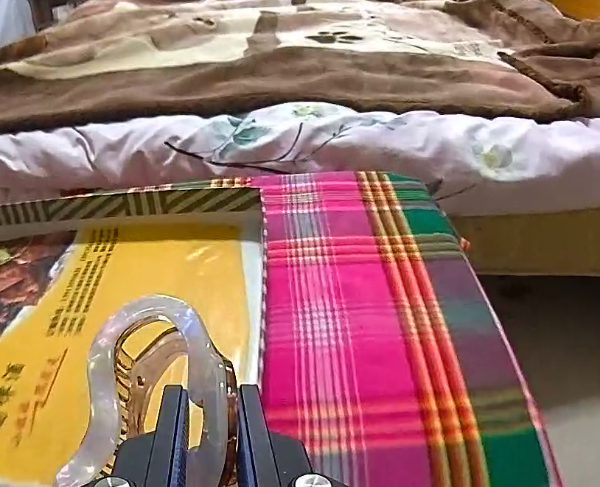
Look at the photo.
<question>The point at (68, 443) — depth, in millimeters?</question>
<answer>Estimated at 195 mm.</answer>
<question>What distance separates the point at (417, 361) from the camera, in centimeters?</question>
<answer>About 25.1 cm from the camera.</answer>
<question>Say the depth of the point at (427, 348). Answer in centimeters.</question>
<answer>Maybe 25.8 cm.</answer>
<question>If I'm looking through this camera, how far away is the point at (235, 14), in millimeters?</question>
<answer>It's 1180 mm away.</answer>
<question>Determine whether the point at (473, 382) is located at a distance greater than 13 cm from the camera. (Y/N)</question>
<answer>Y.</answer>
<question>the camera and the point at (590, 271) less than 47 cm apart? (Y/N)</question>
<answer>N.</answer>
